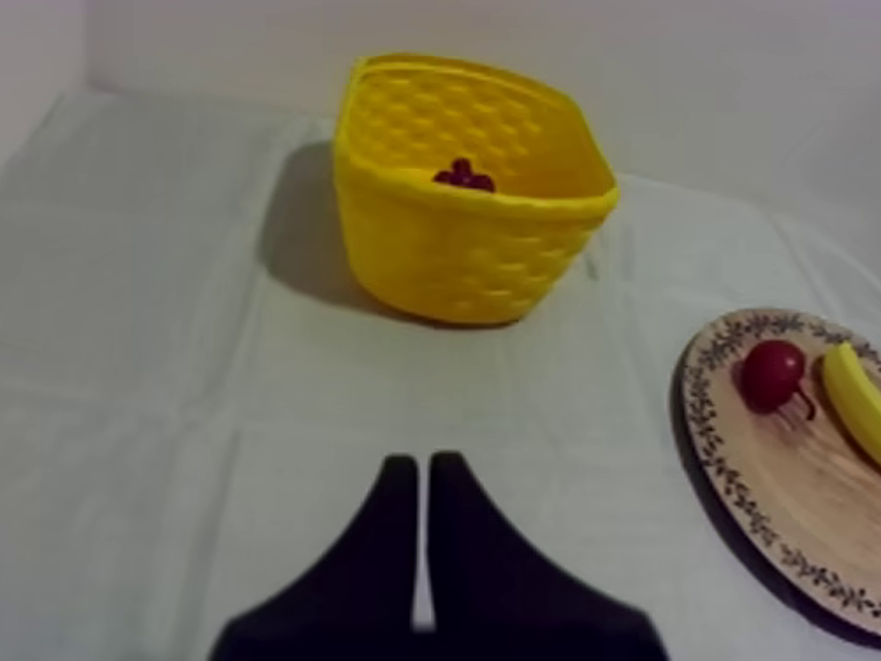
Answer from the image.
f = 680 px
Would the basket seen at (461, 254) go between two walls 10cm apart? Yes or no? no
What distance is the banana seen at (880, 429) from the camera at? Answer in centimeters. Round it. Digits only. 43
